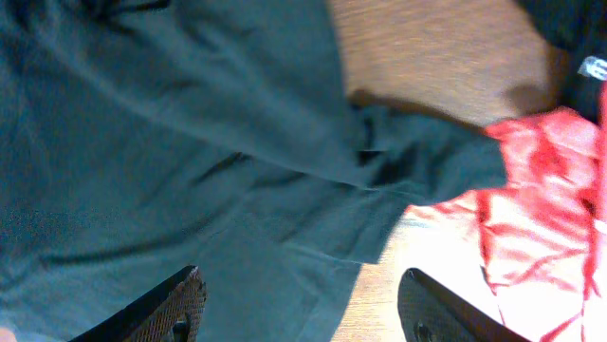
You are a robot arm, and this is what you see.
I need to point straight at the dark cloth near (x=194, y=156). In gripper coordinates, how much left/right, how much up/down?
Left: 110 millimetres / down: 47 millimetres.
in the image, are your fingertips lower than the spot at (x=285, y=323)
No.
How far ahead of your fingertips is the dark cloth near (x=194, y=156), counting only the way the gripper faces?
Around 220 millimetres.
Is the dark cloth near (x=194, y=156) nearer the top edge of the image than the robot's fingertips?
Yes.
